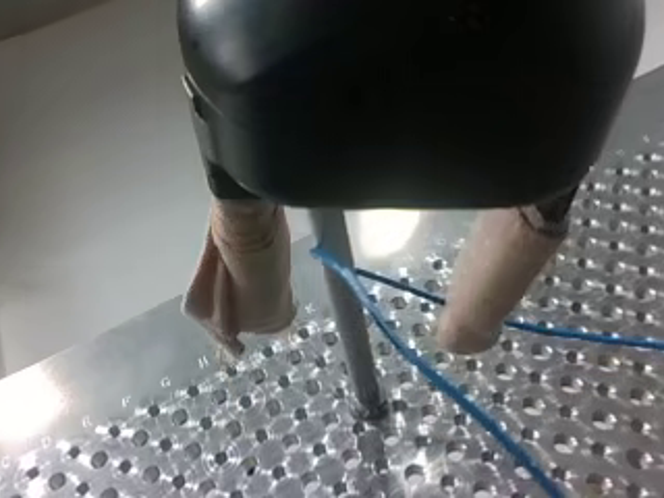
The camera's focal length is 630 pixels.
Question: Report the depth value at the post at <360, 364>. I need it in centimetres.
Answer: About 25.6 centimetres

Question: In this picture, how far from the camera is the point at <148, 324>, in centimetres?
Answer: About 33.8 centimetres

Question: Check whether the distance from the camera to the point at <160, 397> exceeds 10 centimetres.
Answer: Yes

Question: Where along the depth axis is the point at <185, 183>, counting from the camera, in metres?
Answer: About 1.493 metres

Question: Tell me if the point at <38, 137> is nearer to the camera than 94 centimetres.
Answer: No

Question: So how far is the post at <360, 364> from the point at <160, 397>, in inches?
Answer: About 4.3 inches

